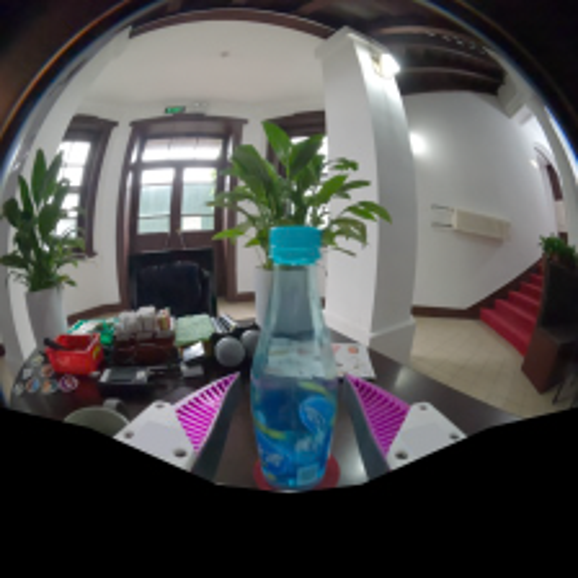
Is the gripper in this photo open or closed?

Open

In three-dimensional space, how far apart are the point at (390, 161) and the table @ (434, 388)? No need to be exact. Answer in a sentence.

Going straight from the point at (390, 161) to the table @ (434, 388) covers 1.1 meters.

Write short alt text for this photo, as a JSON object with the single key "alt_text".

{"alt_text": "Fisheye view of a gripper around a bottle on a dark, cluttered table, with potted plants and a red staircase in a white-walled room."}

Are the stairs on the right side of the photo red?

Yes, the stairs on the right are red.

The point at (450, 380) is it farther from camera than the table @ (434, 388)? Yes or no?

Yes

